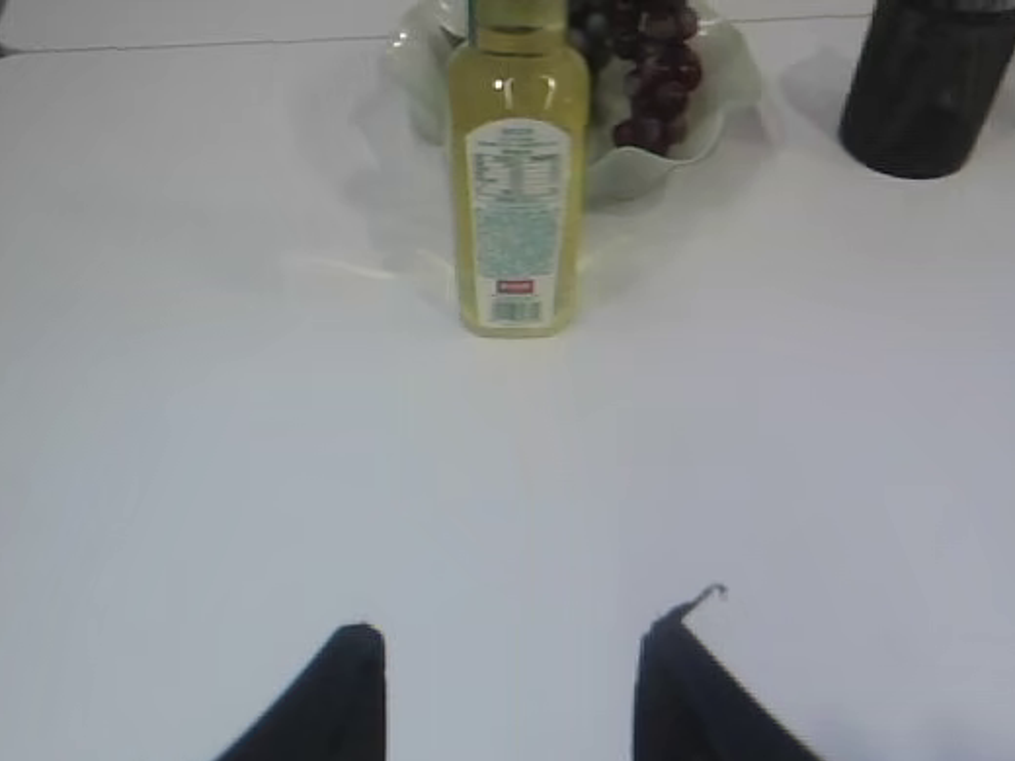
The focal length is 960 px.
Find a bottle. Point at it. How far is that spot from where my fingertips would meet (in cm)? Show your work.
Where the fingertips would meet: at (511, 689), depth ≈ 12.0 cm
Bottle: at (516, 188), depth ≈ 41.9 cm
Forward = object depth - fingertip depth = 41.9 - 12.0 = 29.9 cm
Right of the fingertips ≈ 0.8 cm
Down from the fingertips ≈ -14.0 cm
Total distance = sqrt(forward^2 + right^2 + down^2) = sqrt(29.9^2 + 0.8^2 + (-14.0)^2) = 33.0 cm
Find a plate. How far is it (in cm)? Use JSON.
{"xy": [711, 86], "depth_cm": 55.4}
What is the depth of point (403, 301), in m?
0.51
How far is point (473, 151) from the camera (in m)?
0.41
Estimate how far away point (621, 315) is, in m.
0.50
